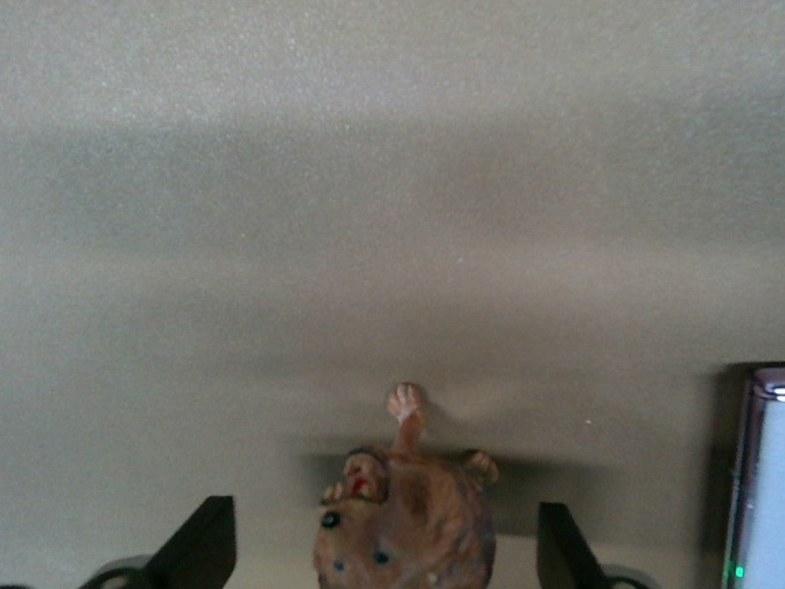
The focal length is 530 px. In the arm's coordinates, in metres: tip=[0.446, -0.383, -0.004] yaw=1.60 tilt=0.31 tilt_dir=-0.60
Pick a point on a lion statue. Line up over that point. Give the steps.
Lion statue: at (406, 554)
Going straight down, the gripper lands at: (388, 530)
Error right in the image ≈ 0.017 m
Error up in the image ≈ 0.036 m, ignoring height (the point only appears below the landing spot because of the viewpoint)
Image right, in the arm's axes = (cos(yaw), sin(yaw)) = (cos(1.60), sin(1.60)) = (-0.029, 1.000)
Image up, in the arm's axes = (-sin(yaw), cos(yaw)) = (-1.000, -0.029)
Move = error right * image right + error up * image up = 0.017 * (-0.029, 1.000) + 0.036 * (-1.000, -0.029) = (-0.036, 0.016) m
Goal = tip + move = (0.446, -0.383) + (-0.036, 0.016) = (0.410, -0.367) m
Distance to move = sqrt((-0.036)^2 + 0.016^2) = 0.039 m
Lined up already (within 0.02 m)? 0.039 >= 0.02, so no
